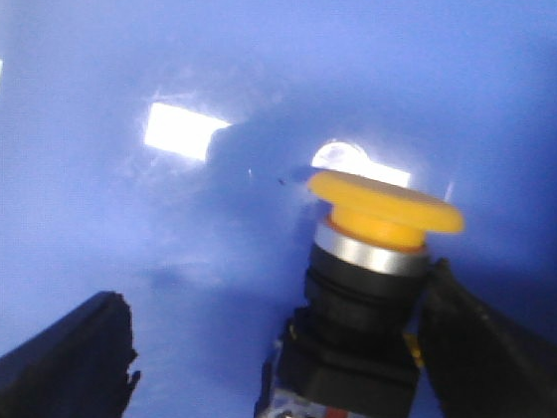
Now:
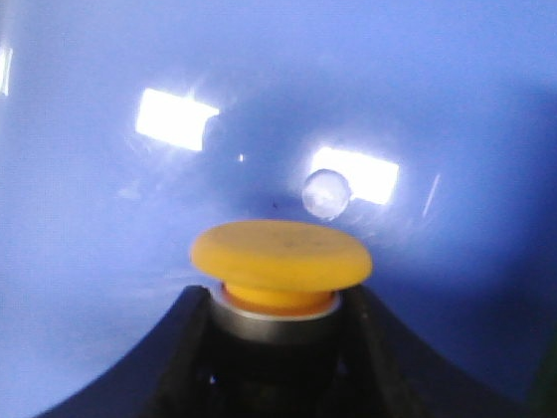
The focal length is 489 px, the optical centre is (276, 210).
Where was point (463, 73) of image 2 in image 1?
[493, 6]
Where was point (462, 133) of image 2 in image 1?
[493, 78]
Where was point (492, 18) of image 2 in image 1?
out of view
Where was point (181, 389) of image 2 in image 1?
on the gripper
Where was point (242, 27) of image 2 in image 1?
out of view
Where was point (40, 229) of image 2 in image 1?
[10, 201]
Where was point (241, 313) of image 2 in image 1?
moved
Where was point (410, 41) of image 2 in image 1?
out of view
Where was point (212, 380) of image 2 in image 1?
on the gripper
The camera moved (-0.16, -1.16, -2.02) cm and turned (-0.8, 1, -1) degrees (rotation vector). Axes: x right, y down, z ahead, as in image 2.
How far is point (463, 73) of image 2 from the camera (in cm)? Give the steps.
Match in image 1: (493, 6)
Lens distortion: small
Without the rotation = (493, 6) rotated by (0.8, -1, 1) degrees = (488, 3)
Disparity in y = 3 - 73 = -70 px
Pixels from centre = 3 - 210 = -207 px
Depth = (focal length * move down - pixels from centre * move ahead) / disparity = (489 * (-1.16) - (-207) * (-2.02)) / (-70) = (-567.24 - 418.14) / (-70) = -985.38 / (-70) = 14.1 cm
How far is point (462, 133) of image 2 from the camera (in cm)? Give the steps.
Match in image 1: (493, 78)
Lens distortion: small
Without the rotation = (493, 78) rotated by (0.8, -1, 1) degrees = (486, 75)
Disparity in y = 75 - 133 = -58 px
Pixels from centre = 75 - 210 = -135 px
Depth = (focal length * move down - pixels from centre * move ahead) / disparity = (489 * (-1.16) - (-135) * (-2.02)) / (-58) = (-567.24 - 272.7) / (-58) = -839.94 / (-58) = 14.5 cm
